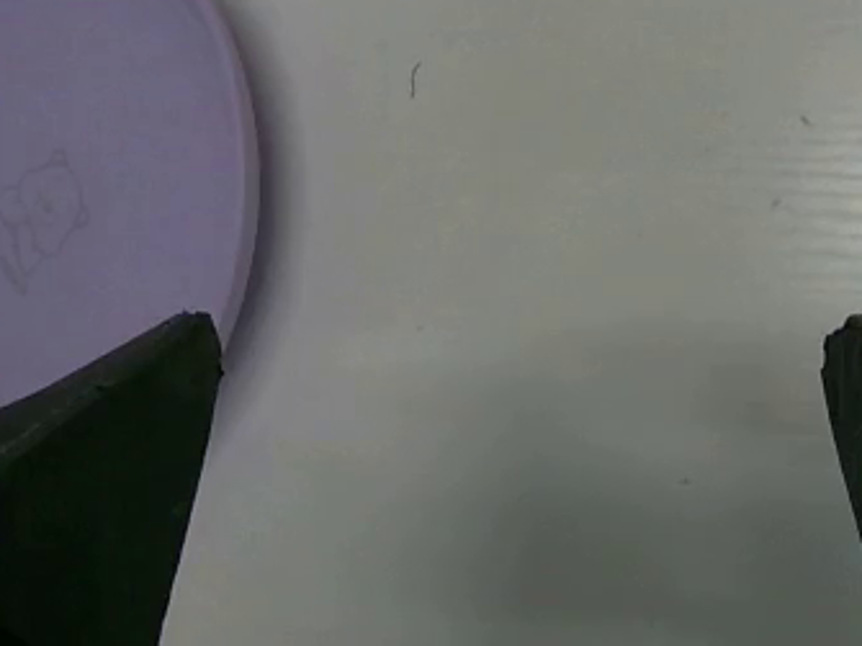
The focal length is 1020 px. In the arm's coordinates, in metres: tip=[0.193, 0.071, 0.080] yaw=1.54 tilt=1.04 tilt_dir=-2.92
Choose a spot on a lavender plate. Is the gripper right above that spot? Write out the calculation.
Lavender plate: at (9, 178)
Where the gripper would land: (683, 326)
Offset right in the picture ≈ -0.215 m
Offset up in the picture ≈ 0.047 m
Picture right, in the arm's axes = (cos(yaw), sin(yaw)) = (cos(1.54), sin(1.54)) = (0.031, 1.000)
Picture up, in the arm's axes = (-sin(yaw), cos(yaw)) = (-1.000, 0.031)
Move = offset right × picture right + offset up × picture up = -0.215 × (0.031, 1.000) + 0.047 × (-1.000, 0.031) = (-0.054, -0.214) m
Target = tip + move = (0.193, 0.071) + (-0.054, -0.214) = (0.139, -0.143) m
Distance to move = √((-0.054)² + (-0.214)²) = 0.221 m
Lined up (within 0.02 m)? 0.221 ≥ 0.02, so no
